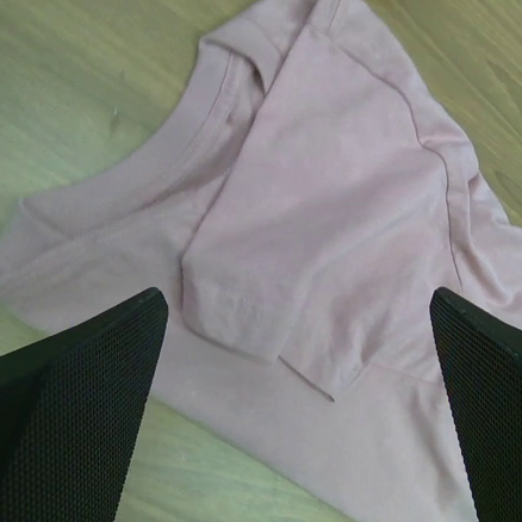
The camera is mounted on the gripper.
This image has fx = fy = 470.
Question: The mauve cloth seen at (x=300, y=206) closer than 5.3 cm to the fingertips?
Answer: No

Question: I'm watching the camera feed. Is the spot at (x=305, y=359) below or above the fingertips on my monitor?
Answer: Below

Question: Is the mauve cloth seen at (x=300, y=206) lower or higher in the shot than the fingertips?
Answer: Higher

